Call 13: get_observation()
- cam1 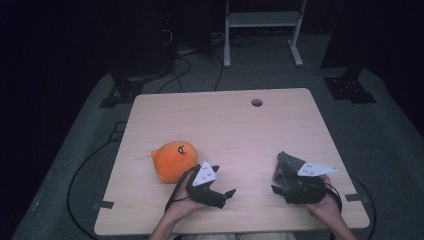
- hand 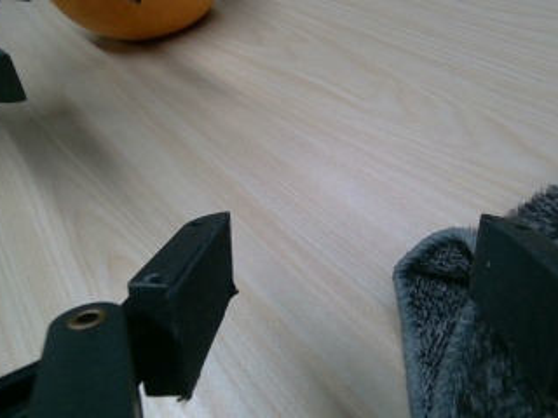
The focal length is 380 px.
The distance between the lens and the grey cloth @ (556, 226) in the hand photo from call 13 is 4.6 inches.
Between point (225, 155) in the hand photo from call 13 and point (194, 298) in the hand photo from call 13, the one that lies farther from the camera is point (225, 155) in the hand photo from call 13.
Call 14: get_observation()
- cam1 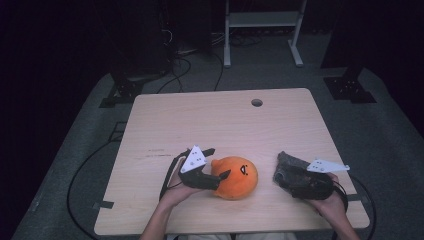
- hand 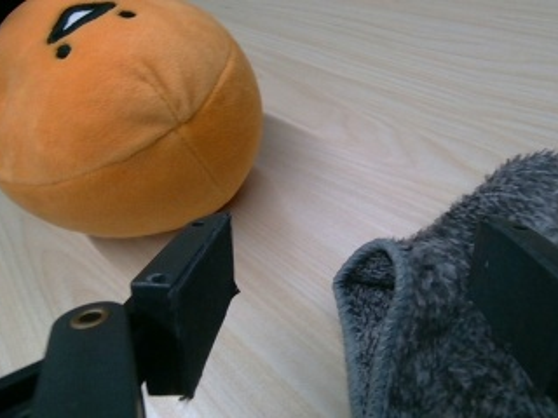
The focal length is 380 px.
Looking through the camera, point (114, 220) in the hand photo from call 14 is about 6.6 inches away.
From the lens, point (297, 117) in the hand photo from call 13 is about 8.8 inches away.
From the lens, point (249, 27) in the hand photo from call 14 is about 14.7 inches away.
